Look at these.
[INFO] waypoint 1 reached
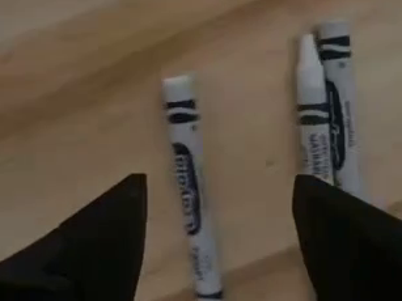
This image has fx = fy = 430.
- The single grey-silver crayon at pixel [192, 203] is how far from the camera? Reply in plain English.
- Around 13.2 cm.
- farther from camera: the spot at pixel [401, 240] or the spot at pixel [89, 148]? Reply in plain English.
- the spot at pixel [89, 148]
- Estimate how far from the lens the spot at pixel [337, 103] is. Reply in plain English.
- I'd estimate 13.2 cm.
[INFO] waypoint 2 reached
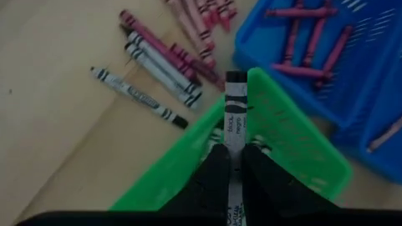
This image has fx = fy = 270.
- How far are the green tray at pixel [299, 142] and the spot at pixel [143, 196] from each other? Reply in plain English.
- Straight line: 13.1 cm.
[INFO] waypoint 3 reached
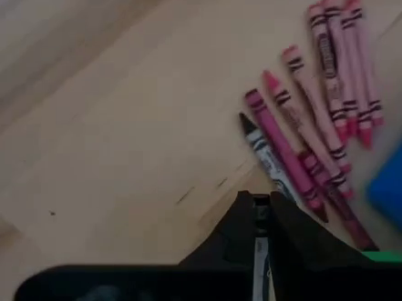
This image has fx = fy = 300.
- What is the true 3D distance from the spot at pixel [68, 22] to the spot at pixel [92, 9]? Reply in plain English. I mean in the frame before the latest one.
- It's about 2.2 cm.
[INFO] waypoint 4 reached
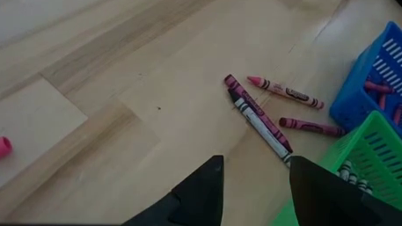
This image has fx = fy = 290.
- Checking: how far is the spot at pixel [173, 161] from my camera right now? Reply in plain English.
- Somewhere near 21.6 cm.
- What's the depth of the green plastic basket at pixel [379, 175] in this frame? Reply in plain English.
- Roughly 26.1 cm from the viewpoint.
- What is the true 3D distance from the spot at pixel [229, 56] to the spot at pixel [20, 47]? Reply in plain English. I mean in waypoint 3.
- approx 11.6 cm
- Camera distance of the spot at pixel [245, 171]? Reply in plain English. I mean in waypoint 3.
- Roughly 17.5 cm.
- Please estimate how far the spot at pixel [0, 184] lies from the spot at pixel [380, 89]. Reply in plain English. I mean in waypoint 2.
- Roughly 30.5 cm in a straight line.
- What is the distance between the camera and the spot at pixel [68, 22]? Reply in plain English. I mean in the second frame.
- 22.7 cm from the camera.
